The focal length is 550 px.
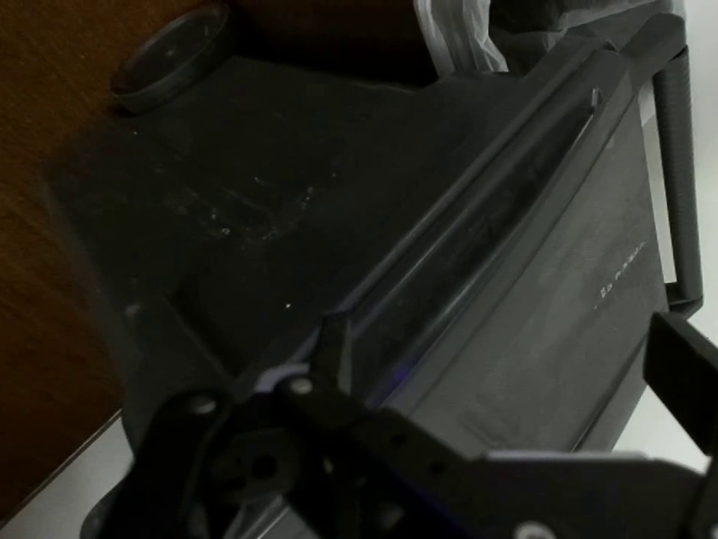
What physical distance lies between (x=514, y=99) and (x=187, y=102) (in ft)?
2.132

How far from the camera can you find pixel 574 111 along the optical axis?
419mm

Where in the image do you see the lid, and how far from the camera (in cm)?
(562,299), 49.3 cm

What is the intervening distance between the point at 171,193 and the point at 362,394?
0.459m

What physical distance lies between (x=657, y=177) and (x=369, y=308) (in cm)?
38.9

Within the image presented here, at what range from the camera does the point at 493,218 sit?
1.347ft

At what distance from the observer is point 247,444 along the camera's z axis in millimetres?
112

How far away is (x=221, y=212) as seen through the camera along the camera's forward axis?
619 millimetres

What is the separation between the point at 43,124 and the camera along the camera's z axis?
1161mm

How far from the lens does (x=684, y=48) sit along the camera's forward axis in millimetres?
468

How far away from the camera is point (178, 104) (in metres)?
0.942

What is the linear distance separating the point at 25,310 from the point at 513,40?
3.984ft

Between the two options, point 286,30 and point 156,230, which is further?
point 286,30

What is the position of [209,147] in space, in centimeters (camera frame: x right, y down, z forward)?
(-20.1, -16.4, 75.5)

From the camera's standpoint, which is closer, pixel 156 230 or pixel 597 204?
pixel 597 204

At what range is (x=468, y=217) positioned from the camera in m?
0.404

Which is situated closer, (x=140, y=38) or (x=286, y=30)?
(x=286, y=30)

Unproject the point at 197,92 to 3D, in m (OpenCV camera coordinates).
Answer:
(-0.267, -0.294, 0.931)
